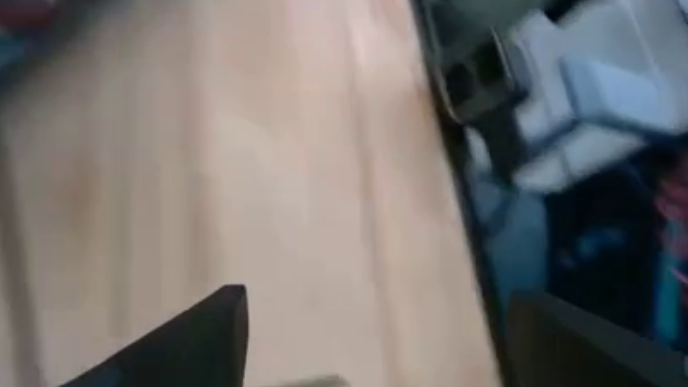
does the point at [385, 105] sit closer to the lens than the point at [93, 130] does

Nope

does the point at [428, 201] sit closer to the lens than the point at [50, 228] does

Nope

does the point at [81, 247] sit closer to the lens than the point at [65, 7] does

Yep

From where this photo was taken, how far away is the point at [23, 4]? In centimetres, please. Tell me briefly.

19.2 cm from the camera.

Any idea how far the point at [385, 105] is from the point at [23, 4]? In centimetres, please. Tell me briefly.

Around 19.1 cm, point to point.

